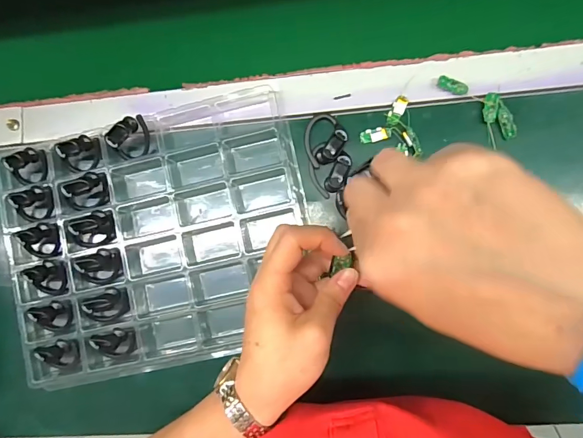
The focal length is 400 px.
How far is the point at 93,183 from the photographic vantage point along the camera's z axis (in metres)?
0.378

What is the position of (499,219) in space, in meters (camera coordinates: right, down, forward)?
(0.076, 0.000, 0.144)

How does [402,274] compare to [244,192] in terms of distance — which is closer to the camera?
[402,274]

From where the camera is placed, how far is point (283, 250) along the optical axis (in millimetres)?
251

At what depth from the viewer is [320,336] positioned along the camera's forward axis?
0.249 m

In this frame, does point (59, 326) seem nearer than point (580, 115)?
No

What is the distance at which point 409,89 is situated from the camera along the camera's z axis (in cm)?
37.5

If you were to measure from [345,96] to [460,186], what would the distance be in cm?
25.8

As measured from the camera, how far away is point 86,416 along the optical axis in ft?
1.333

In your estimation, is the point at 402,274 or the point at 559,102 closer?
the point at 402,274

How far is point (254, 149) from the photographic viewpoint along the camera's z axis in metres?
0.395

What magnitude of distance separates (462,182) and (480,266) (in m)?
0.032

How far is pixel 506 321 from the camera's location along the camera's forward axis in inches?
5.66

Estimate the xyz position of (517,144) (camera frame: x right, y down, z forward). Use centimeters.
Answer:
(20.8, -6.9, 36.5)

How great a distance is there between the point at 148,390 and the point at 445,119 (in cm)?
39.1

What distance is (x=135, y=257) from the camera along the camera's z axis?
40.1cm

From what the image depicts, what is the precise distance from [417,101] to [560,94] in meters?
0.128

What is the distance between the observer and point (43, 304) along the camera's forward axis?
38.0 cm

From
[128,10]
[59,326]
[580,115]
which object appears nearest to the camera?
[580,115]

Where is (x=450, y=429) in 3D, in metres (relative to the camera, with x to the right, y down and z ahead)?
(0.092, 0.122, 0.234)

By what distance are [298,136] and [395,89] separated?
101 millimetres

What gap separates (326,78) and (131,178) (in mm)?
221

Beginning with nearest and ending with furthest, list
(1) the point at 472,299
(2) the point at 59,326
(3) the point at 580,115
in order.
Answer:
1. (1) the point at 472,299
2. (3) the point at 580,115
3. (2) the point at 59,326
